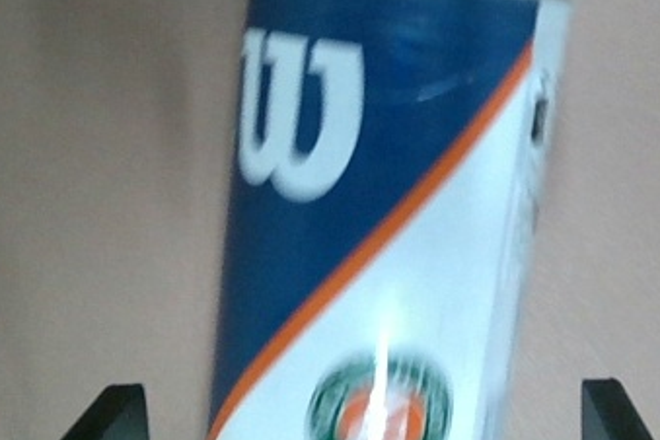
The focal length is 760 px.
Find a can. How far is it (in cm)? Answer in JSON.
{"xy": [403, 59], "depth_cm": 14.5}
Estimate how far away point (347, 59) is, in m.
0.148
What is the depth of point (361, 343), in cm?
14.9
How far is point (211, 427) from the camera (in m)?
0.167
